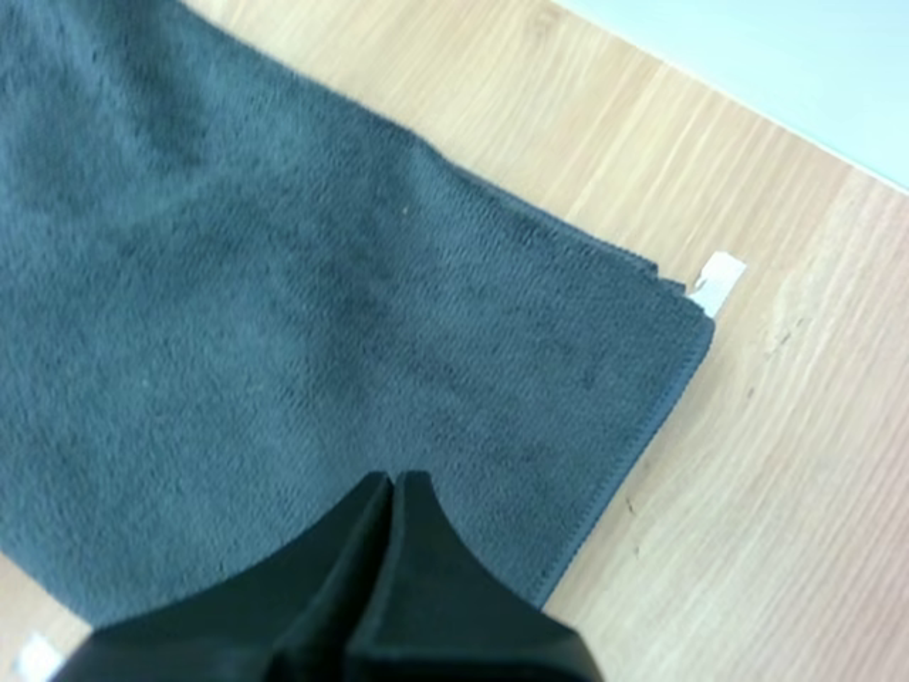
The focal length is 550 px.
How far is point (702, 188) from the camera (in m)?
0.204
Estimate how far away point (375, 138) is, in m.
0.210
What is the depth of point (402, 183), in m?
0.207
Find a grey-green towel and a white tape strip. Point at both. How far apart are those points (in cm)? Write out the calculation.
Grey-green towel: pixel (266, 304), depth ≈ 19.9 cm
White tape strip: pixel (725, 269), depth ≈ 19.7 cm
Difference in the image plane ≈ 16.6 cm
Depth difference = 19.9 − 19.7 = 0.2 cm
Total distance = √(difference in the image plane² + depth difference²) = √(16.6² + 0.2²) = 16.6 cm
